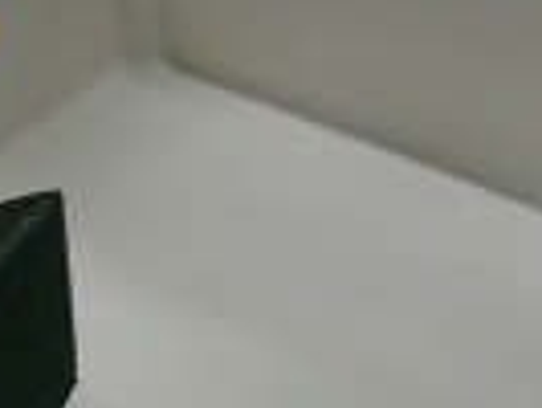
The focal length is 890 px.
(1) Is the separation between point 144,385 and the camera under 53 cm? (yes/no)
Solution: yes
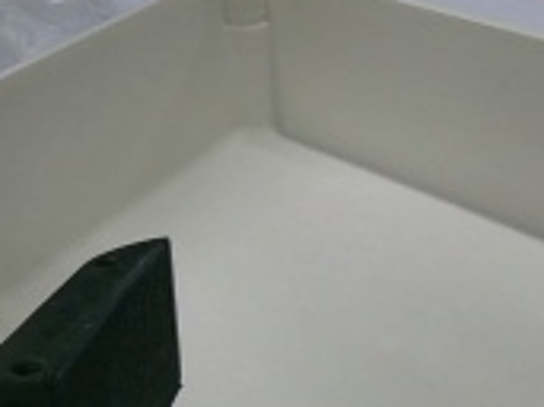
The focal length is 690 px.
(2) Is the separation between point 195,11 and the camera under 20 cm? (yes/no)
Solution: no
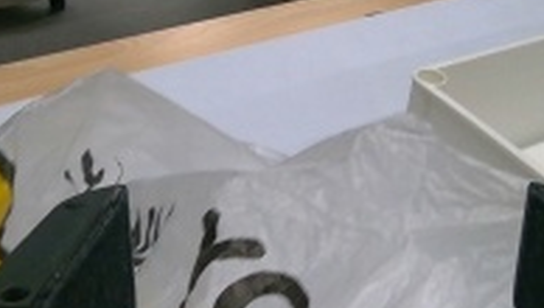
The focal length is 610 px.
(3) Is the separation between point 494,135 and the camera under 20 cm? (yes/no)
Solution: no
